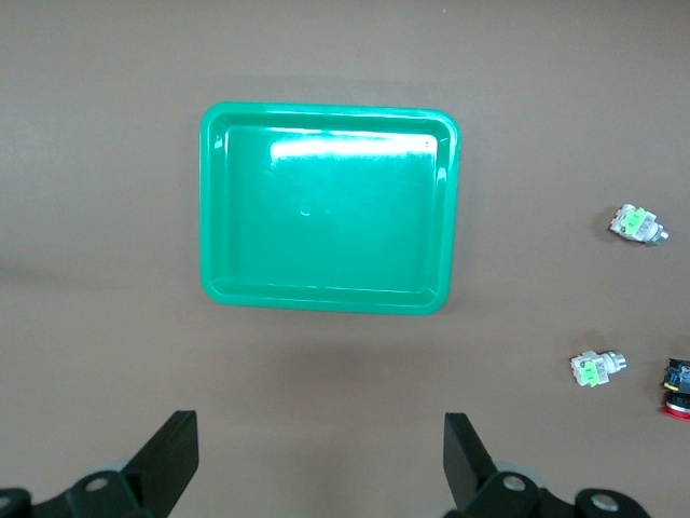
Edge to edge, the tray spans 32.8 centimeters.
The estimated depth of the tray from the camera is 56.6 centimeters.
